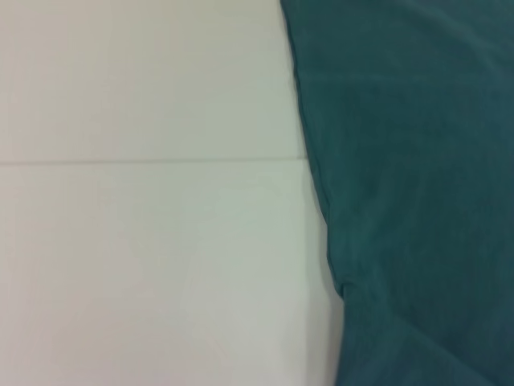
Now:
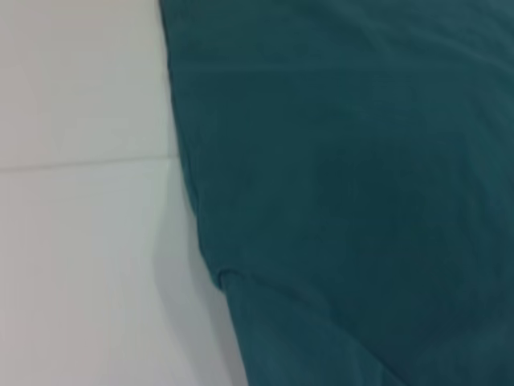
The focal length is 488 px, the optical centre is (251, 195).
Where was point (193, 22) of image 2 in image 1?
[316, 31]
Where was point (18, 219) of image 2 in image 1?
[177, 204]
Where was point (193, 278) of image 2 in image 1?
[324, 271]
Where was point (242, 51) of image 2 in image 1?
[361, 62]
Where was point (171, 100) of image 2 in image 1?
[298, 106]
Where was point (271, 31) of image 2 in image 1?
[387, 45]
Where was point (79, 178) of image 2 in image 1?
[223, 172]
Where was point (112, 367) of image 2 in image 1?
[262, 338]
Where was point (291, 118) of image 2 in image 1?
[407, 131]
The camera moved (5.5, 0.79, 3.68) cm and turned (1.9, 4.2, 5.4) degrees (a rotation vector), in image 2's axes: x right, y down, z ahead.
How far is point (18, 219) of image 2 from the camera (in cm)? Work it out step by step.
Match in image 1: (177, 204)
Lens distortion: small
With the camera's turn undone = (177, 204) rotated by (-1.9, -4.2, -5.4) degrees = (142, 229)
Disparity in x = 142 - 18 = 124 px
Pixels from centre = 142 - 251 = -109 px
Depth = (focal length * move right - pixels from centre * move ahead) / disparity = (488 * 5.5 - (-109) * 3.68) / 124 = (2684 - (-401.12)) / 124 = 3085.12 / 124 = 24.9 cm
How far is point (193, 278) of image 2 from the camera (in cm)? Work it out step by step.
Match in image 1: (324, 271)
Lens distortion: small
With the camera's turn undone = (324, 271) rotated by (-1.9, -4.2, -5.4) degrees = (296, 281)
Disparity in x = 296 - 193 = 103 px
Pixels from centre = 296 - 251 = 45 px
Depth = (focal length * move right - pixels from centre * move ahead) / disparity = (488 * 5.5 - 45 * 3.68) / 103 = (2684 - 165.6) / 103 = 2518.4 / 103 = 24.5 cm
